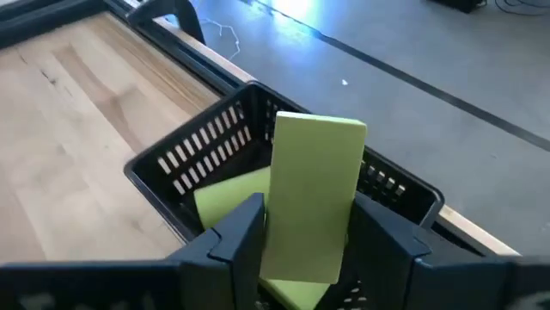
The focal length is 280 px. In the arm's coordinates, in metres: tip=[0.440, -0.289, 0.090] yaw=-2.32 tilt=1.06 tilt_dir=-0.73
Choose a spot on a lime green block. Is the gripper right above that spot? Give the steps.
Lime green block: pixel (314, 189)
Going straight down, the gripper lands at: (308, 203)
Offset right in the picture ≈ 0.002 m
Offset up in the picture ≈ -0.004 m
Picture right, in the arm's axes = (cos(yaw), sin(yaw)) = (cos(-2.32), sin(-2.32)) = (-0.681, -0.732)
Picture up, in the arm's axes = (-sin(yaw), cos(yaw)) = (0.732, -0.681)
Move = offset right × picture right + offset up × picture up = 0.002 × (-0.681, -0.732) + (-0.004) × (0.732, -0.681) = (-0.004, 0.001) m
Goal = tip + move = (0.440, -0.289) + (-0.004, 0.001) = (0.436, -0.288) m
Length of the move = √((-0.004)² + 0.001²) = 0.004 m
Lined up (within 0.02 m)? 0.004 < 0.02, so yes
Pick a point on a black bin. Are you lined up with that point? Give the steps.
Black bin: pixel (173, 159)
Going straight down, the gripper lands at: (308, 203)
Offset right in the picture ≈ -0.090 m
Offset up in the picture ≈ 0.070 m
Picture right, in the arm's axes = (cos(yaw), sin(yaw)) = (cos(-2.32), sin(-2.32)) = (-0.681, -0.732)
Picture up, in the arm's axes = (-sin(yaw), cos(yaw)) = (0.732, -0.681)
Move = offset right × picture right + offset up × picture up = -0.090 × (-0.681, -0.732) + 0.070 × (0.732, -0.681) = (0.113, 0.018) m
Goal = tip + move = (0.440, -0.289) + (0.113, 0.018) = (0.553, -0.271) m
Length of the move = √(0.113² + 0.018²) = 0.114 m
Lined up (within 0.02 m)? 0.114 ≥ 0.02, so no
